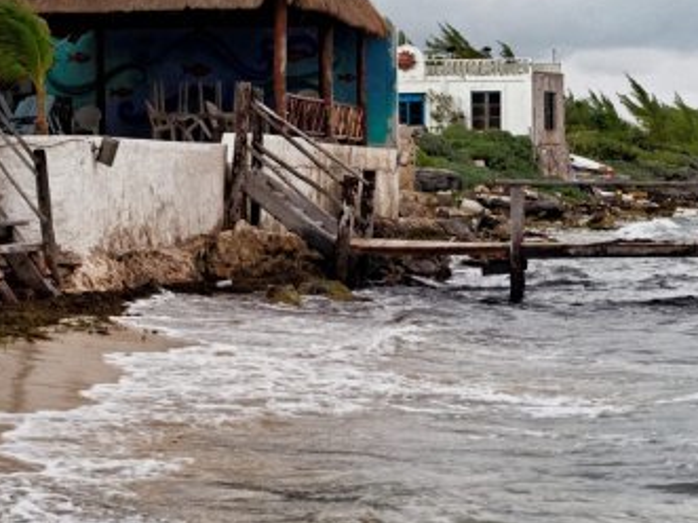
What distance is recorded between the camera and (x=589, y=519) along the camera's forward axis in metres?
8.48

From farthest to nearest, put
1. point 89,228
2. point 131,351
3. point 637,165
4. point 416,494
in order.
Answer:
point 637,165, point 89,228, point 131,351, point 416,494

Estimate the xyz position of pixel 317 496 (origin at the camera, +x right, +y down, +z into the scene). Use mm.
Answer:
(-157, 1180, 8754)

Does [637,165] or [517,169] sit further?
[637,165]

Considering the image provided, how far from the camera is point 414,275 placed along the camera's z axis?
25.3 meters

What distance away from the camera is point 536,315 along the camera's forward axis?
69.7 feet

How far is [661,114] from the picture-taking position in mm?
74872

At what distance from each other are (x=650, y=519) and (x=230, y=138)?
14.6 meters

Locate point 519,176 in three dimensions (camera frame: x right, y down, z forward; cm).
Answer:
(510, -256, 5173)

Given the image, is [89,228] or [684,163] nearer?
[89,228]

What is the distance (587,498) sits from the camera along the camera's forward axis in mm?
9045

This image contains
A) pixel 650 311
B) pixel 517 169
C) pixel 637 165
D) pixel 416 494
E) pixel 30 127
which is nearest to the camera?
pixel 416 494

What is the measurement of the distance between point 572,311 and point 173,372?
10.1 meters

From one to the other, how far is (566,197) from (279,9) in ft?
91.1

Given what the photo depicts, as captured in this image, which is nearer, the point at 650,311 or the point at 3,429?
the point at 3,429

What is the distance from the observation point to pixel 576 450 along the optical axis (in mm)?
10640

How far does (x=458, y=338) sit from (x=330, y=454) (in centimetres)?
784

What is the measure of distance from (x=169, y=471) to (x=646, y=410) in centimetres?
469

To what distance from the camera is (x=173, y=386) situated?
12.3m

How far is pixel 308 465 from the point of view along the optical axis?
968 centimetres

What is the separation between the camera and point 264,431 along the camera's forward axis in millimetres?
10762

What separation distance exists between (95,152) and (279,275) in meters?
3.94

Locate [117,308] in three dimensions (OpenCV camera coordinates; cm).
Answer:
(-214, 44, 1638)
